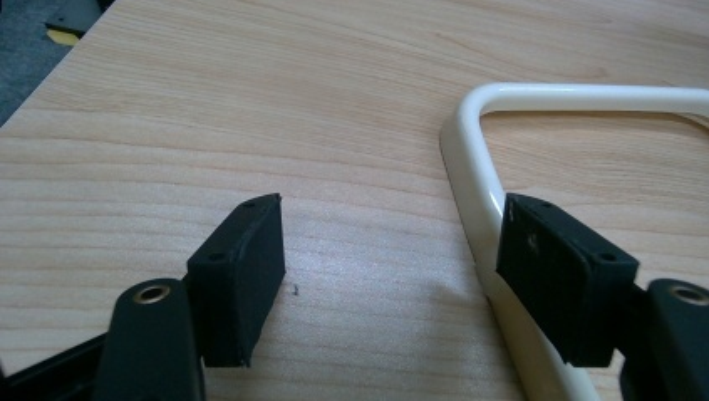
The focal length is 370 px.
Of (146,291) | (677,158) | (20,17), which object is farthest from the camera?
(20,17)

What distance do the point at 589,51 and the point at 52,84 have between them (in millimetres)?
264

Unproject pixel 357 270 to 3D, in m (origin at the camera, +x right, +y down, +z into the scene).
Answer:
(0.001, 0.022, 0.113)

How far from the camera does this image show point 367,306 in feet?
0.351

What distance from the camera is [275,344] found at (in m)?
0.097

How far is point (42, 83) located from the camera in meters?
0.133

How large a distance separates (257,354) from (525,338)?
0.240 feet

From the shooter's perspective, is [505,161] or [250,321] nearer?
[250,321]

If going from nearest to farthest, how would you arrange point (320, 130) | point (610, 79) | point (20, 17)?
point (320, 130) < point (610, 79) < point (20, 17)

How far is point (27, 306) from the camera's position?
9.3cm

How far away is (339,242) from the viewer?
0.117m

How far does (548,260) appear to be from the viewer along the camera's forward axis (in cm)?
7.3

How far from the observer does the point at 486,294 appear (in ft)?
0.375

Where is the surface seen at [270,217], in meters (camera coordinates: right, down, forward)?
(-0.019, 0.004, 0.084)

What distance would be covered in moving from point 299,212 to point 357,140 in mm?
40

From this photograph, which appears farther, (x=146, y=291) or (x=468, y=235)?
(x=468, y=235)

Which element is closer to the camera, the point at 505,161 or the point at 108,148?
the point at 108,148

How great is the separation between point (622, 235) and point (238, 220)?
0.140 meters

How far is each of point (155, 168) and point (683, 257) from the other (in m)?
0.194

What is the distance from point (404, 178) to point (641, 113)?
0.465 feet

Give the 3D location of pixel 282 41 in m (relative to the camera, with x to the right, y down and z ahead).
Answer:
(-0.034, -0.074, 0.169)

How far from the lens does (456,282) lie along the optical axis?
0.116 meters

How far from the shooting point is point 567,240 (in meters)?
0.069
